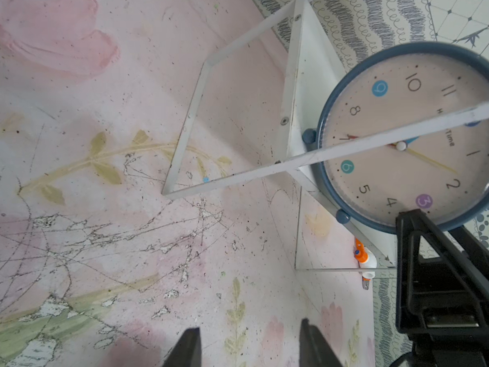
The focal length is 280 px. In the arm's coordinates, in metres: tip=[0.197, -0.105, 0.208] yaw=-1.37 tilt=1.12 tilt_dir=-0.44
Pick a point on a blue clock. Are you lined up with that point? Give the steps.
Blue clock: at (446, 172)
Where the gripper would land, going straight down: (55, 314)
Offset right in the picture ≈ 0.136 m
Offset up in the picture ≈ 0.087 m
Picture right, in the arm's axes = (cos(yaw), sin(yaw)) = (cos(-1.37), sin(-1.37)) = (0.199, -0.980)
Picture up, in the arm's axes = (-sin(yaw), cos(yaw)) = (0.980, 0.199)
Move = offset right · picture right + offset up · picture up = 0.136 · (0.199, -0.980) + 0.087 · (0.980, 0.199) = (0.112, -0.116) m
New position = tip + move = (0.197, -0.105) + (0.112, -0.116) = (0.309, -0.221) m
Distance to move = √(0.112² + (-0.116)²) = 0.161 m
Lined up (within 0.02 m)? 0.161 ≥ 0.02, so no
